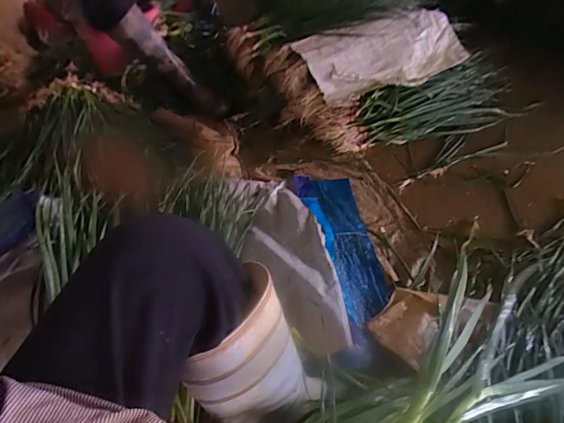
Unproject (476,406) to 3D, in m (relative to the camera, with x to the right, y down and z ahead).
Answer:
(0.170, 0.171, 0.347)

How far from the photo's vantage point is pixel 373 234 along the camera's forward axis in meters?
0.969

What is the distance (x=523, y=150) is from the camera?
1.148 metres

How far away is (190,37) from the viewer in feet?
5.290

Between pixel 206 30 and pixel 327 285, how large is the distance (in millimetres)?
1529

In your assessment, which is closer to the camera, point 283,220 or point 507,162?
point 283,220

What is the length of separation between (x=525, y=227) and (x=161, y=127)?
111.4 centimetres

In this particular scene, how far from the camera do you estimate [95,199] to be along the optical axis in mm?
913

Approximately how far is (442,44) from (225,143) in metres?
0.746

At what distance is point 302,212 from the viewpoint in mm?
966

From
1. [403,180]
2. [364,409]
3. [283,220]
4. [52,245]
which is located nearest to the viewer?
[364,409]

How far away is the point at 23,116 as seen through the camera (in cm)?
137.2

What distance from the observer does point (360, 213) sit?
3.341 feet

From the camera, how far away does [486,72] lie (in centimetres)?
129.3

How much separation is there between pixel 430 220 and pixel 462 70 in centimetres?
58.5

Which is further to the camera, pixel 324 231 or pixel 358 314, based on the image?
pixel 324 231

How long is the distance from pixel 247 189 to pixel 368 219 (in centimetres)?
32.2

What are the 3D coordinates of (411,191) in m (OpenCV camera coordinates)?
(0.345, -0.053, 1.061)

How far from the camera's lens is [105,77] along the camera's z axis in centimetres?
165.2

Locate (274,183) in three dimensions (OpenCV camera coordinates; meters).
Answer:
(-0.020, -0.074, 1.058)

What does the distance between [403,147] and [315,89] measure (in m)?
0.321

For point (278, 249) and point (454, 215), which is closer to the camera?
point (278, 249)

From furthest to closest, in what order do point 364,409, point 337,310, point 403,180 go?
point 403,180 > point 337,310 > point 364,409
